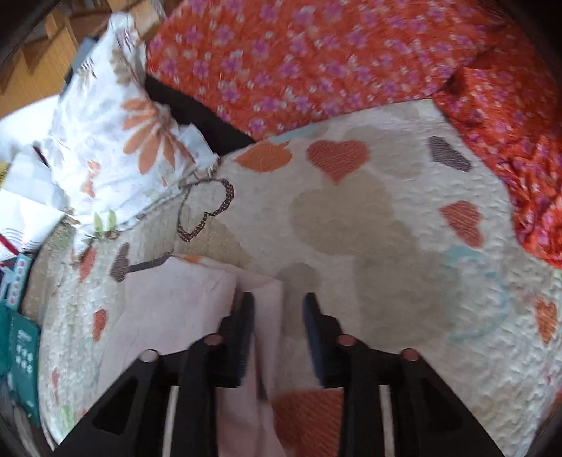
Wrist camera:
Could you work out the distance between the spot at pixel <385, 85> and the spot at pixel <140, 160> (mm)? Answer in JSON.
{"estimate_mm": 455}
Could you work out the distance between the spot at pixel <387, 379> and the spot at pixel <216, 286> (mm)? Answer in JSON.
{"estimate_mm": 139}
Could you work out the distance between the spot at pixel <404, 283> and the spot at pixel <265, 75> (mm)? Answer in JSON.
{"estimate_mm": 362}
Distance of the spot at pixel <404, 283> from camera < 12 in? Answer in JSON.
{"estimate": true}
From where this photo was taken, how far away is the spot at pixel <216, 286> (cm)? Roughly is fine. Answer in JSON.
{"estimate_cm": 17}
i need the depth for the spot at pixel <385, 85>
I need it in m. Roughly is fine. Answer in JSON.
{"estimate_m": 0.28}
